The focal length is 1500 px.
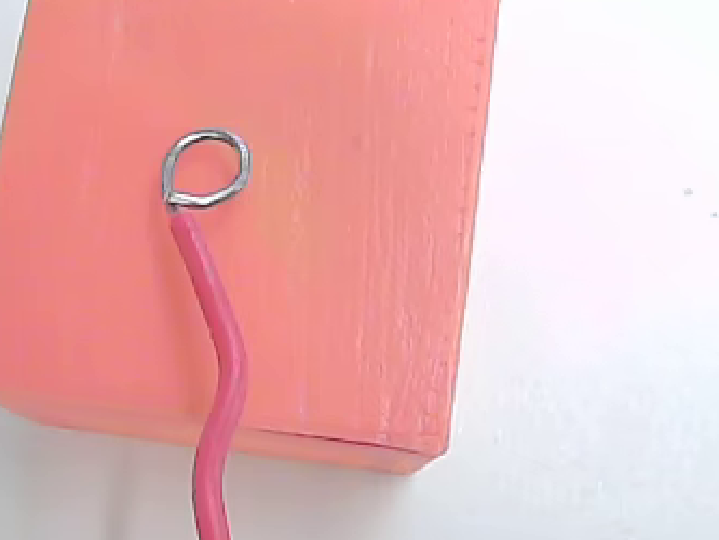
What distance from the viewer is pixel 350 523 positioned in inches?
7.55

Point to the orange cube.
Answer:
(335, 191)

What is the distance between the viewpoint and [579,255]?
200mm

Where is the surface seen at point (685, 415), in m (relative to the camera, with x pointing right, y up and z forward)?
(0.044, -0.019, 0.197)

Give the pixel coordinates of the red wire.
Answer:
(219, 407)

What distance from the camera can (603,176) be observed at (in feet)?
0.665

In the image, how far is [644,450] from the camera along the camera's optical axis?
196 mm

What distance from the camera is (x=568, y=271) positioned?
0.655 ft

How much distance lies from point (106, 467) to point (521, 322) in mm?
58

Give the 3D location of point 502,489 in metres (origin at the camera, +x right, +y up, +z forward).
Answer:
(0.019, -0.029, 0.194)

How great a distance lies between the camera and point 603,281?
200mm

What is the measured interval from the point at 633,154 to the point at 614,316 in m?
0.023

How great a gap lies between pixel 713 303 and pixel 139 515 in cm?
8.2

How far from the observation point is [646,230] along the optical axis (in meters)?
0.202

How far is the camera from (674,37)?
0.680 feet
